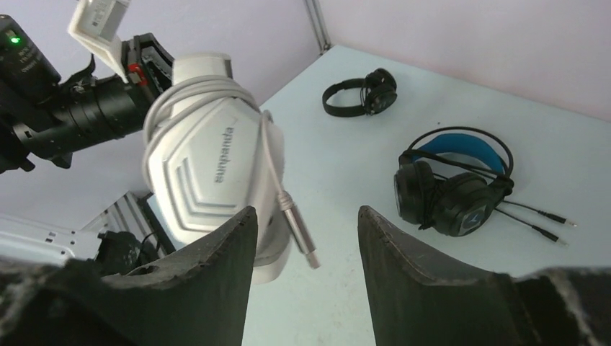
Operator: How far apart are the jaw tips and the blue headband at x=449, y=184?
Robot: 36.3 centimeters
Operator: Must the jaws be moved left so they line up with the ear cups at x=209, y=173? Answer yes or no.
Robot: Yes
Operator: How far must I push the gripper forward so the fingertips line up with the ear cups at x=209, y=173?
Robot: 4.4 centimeters
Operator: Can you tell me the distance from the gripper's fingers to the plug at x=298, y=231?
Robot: 6.3 centimeters
